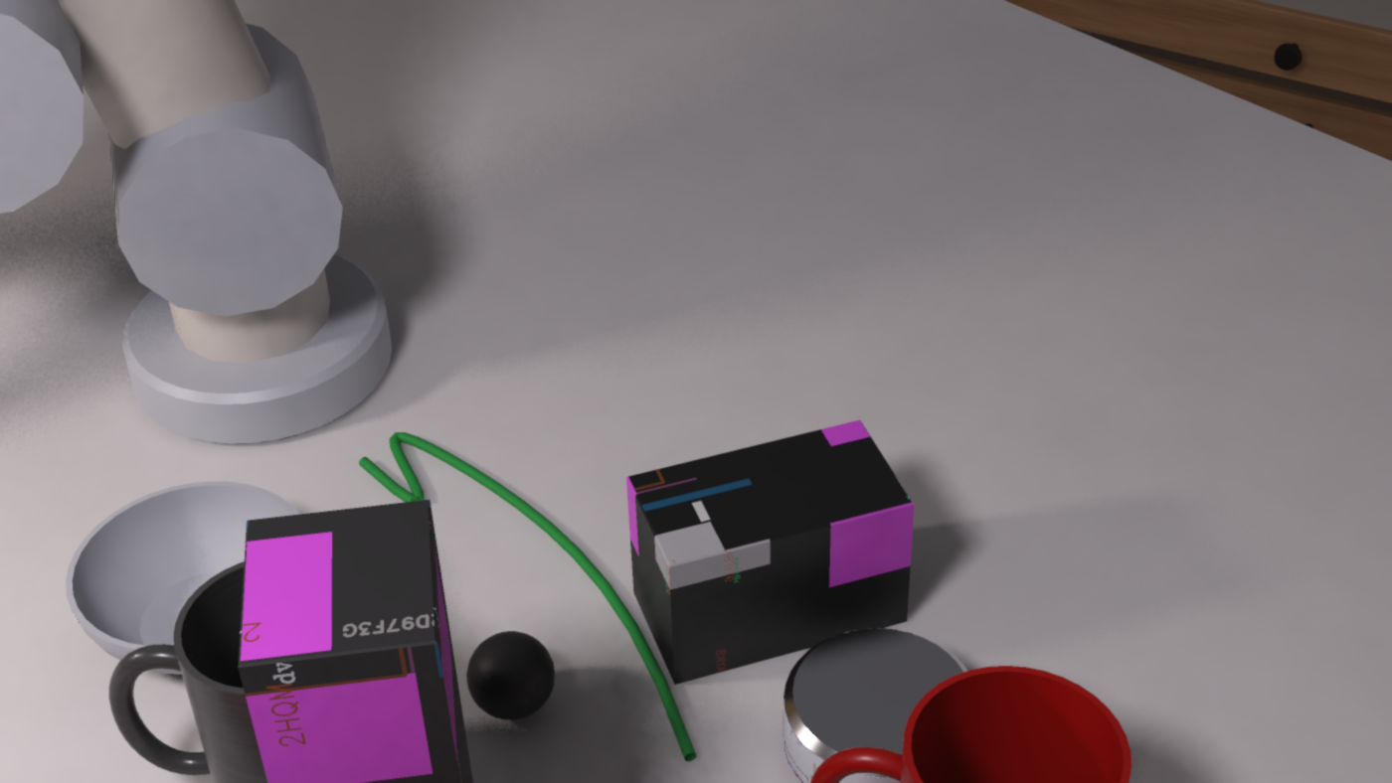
The distance separating the ball located at (510, 675) and the box located at (769, 548) is roughly 5.0 in.
As the crow flies, pixel (1125, 765) to pixel (1313, 10) is 61.4 in.
The scene depth at the can located at (858, 696) is 32.8 in.
